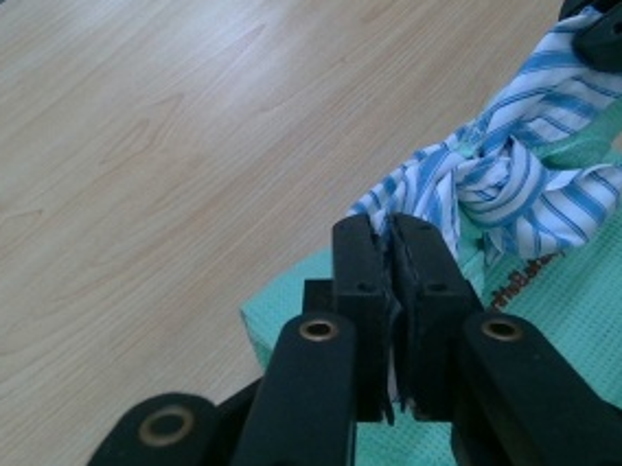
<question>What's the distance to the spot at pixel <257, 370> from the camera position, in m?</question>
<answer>roughly 0.194m</answer>
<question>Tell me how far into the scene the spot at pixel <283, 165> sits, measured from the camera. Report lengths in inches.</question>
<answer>roughly 9.6in</answer>
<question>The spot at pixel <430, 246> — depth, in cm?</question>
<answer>roughly 8.9cm</answer>
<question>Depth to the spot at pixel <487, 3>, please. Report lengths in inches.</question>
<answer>roughly 11.2in</answer>
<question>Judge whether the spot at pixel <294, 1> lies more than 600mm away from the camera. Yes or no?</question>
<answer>no</answer>
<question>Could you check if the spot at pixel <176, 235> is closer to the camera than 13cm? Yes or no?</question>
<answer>no</answer>
